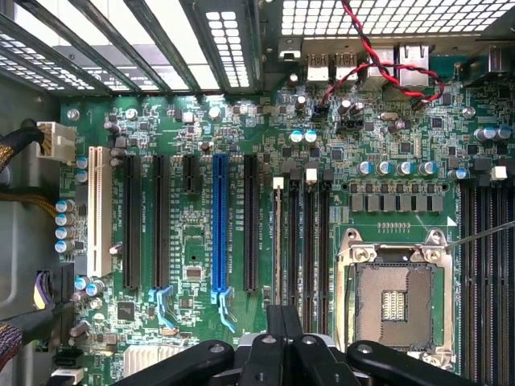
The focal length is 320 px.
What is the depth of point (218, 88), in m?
0.21
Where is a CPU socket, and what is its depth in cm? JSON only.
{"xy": [396, 300], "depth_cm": 21.1}
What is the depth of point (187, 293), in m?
0.22
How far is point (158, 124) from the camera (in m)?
0.22
